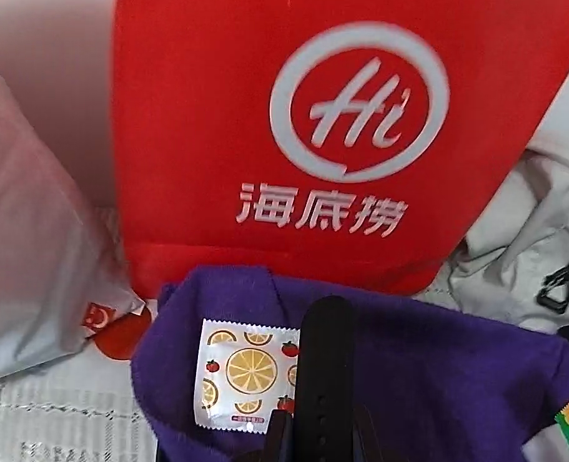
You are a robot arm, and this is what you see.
Which sits in front relative to the camera, the black watch strap near (325, 365) or the spot at pixel (90, 65)?
[A] the spot at pixel (90, 65) [B] the black watch strap near (325, 365)
[B] the black watch strap near (325, 365)
the depth at the purple cloth near (450, 365)?
[A] 144mm [B] 259mm [C] 80mm
[B] 259mm
What's the z-distance of the spot at pixel (440, 343) from the camera?
[A] 133mm [B] 517mm [C] 262mm
[C] 262mm
